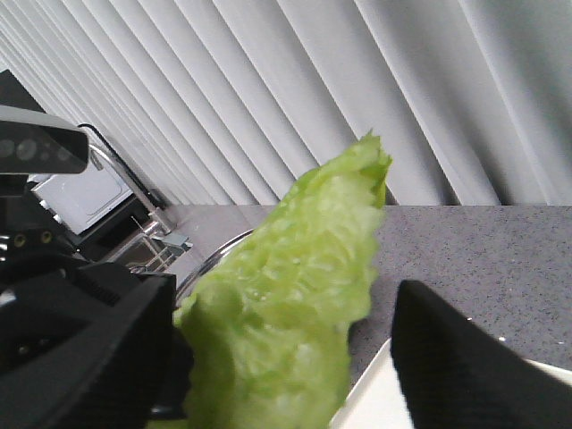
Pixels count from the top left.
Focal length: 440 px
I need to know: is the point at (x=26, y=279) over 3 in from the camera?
Yes.

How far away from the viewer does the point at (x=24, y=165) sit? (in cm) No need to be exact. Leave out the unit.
19

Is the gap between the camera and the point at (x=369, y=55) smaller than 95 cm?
Yes.

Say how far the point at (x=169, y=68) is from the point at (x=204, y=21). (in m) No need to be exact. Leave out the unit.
0.25

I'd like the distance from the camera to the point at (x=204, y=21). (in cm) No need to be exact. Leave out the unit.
85

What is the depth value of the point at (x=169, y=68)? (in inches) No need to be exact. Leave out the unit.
42

